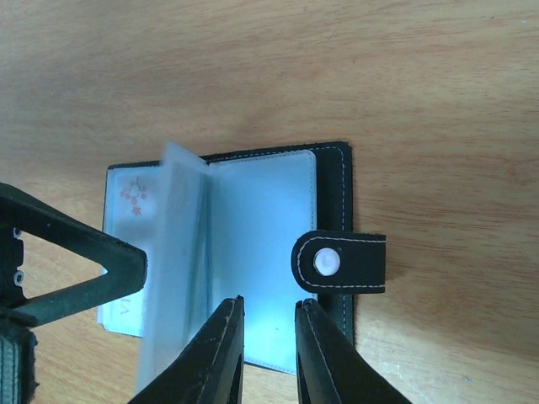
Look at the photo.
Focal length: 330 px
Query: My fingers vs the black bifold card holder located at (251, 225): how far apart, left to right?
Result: left: 8 mm
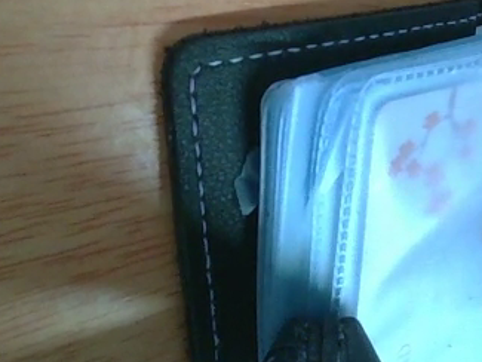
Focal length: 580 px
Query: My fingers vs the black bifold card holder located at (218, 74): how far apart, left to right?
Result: left: 13 mm
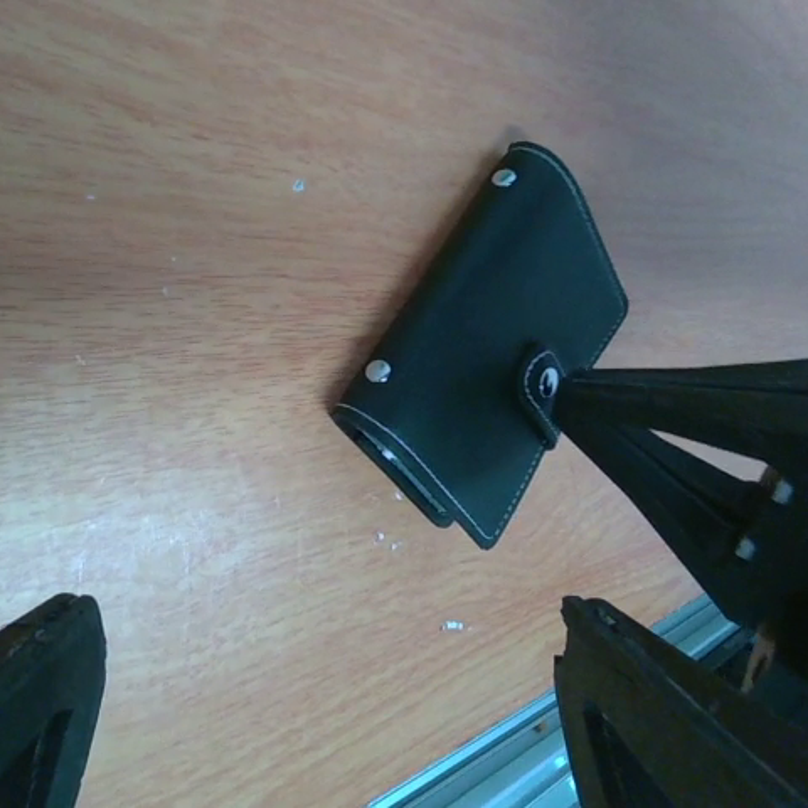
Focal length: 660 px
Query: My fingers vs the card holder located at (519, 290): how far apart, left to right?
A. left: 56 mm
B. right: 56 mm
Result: B
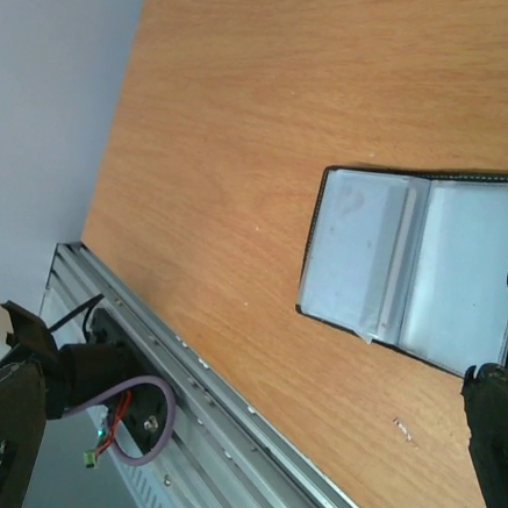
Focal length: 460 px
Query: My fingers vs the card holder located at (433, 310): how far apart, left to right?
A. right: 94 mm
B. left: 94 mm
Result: A
